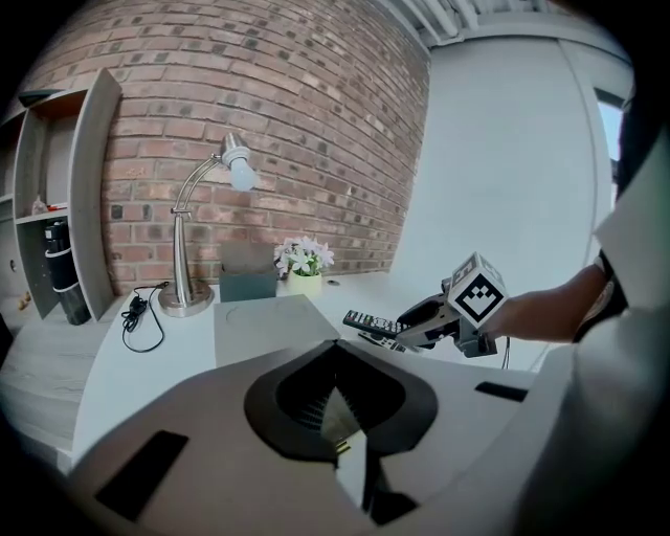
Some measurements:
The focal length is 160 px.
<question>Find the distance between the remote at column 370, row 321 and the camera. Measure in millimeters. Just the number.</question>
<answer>295</answer>
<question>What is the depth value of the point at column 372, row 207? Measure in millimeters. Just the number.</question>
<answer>767</answer>
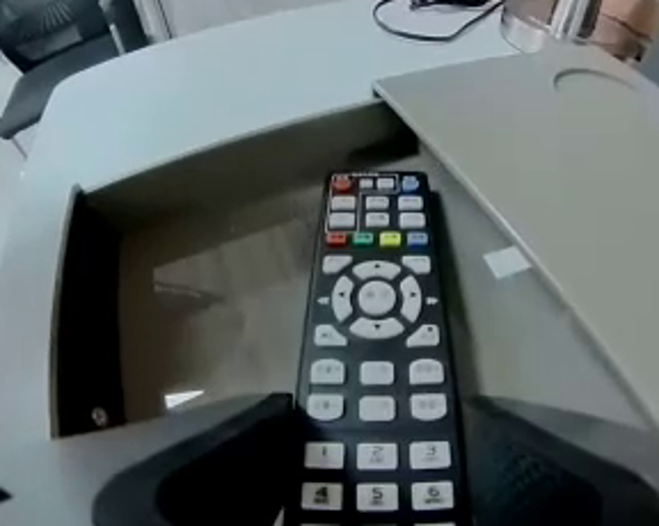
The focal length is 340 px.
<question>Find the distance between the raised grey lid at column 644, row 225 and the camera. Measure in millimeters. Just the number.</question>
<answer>99</answer>
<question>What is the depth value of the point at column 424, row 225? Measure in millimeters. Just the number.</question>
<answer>121</answer>
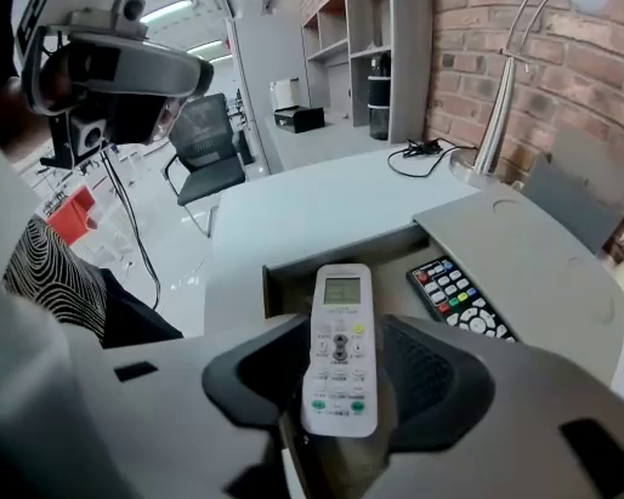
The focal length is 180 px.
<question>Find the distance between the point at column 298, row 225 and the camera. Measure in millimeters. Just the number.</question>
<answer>257</answer>
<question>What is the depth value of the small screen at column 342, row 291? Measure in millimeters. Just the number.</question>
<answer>155</answer>
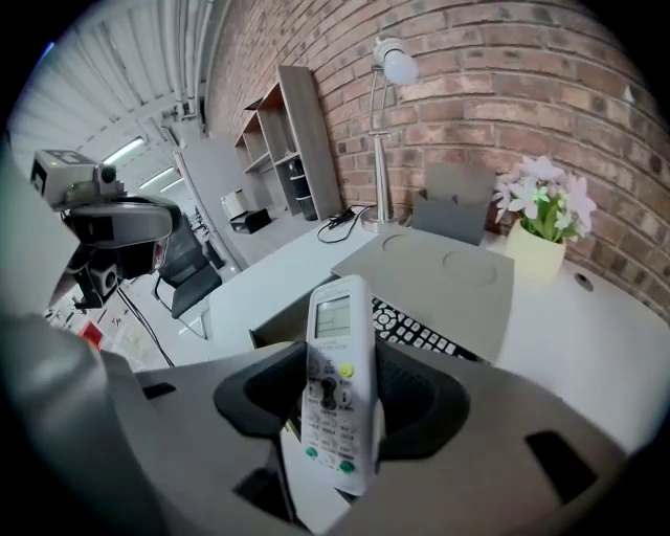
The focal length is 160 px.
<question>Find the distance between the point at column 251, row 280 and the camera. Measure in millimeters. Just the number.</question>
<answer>369</answer>
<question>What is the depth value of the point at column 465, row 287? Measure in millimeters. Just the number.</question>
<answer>168</answer>
